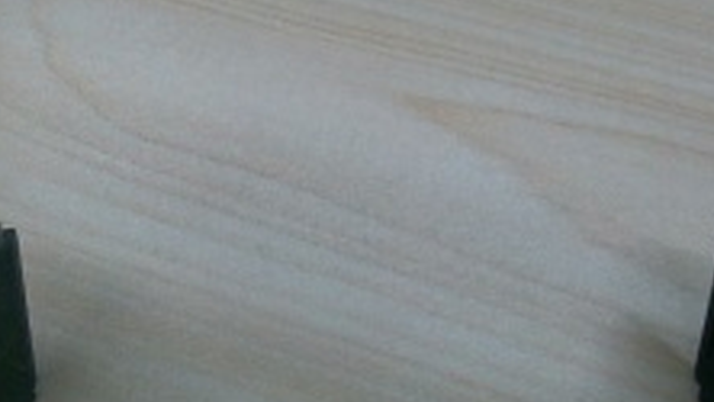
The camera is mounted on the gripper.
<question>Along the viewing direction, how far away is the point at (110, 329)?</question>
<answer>10.0 centimeters.</answer>
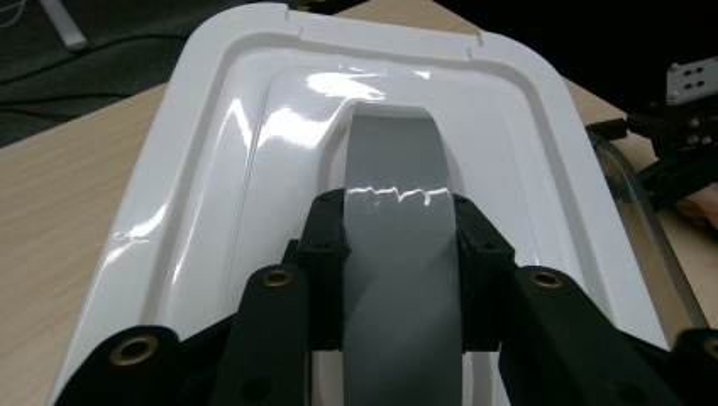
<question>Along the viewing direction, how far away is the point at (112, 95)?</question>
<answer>130.2 centimeters.</answer>
